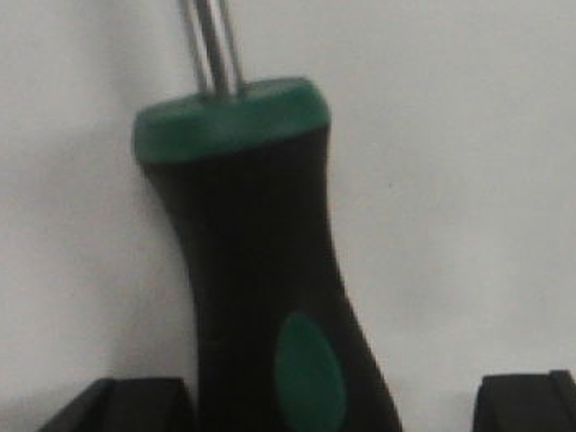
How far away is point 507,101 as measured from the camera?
0.135 meters

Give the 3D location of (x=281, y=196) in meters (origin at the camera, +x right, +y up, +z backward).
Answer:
(-0.001, 0.003, -0.110)

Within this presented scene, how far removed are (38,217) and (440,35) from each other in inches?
2.68

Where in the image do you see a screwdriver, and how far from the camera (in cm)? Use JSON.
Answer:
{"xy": [260, 247], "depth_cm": 11.0}

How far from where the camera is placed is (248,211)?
10.9cm

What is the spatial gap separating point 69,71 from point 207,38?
0.020 metres

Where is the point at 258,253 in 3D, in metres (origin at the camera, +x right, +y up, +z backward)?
(-0.004, -0.005, -0.111)

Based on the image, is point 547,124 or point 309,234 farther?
point 547,124

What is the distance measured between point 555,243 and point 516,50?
0.118 ft

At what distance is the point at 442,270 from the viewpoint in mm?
140

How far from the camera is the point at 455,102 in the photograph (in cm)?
13.3

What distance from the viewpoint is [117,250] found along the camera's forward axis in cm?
12.4

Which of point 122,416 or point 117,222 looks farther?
point 117,222

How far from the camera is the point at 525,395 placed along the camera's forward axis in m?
0.100

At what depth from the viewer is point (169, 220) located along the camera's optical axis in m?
0.128

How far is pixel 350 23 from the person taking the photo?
126mm

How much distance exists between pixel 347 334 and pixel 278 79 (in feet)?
0.133
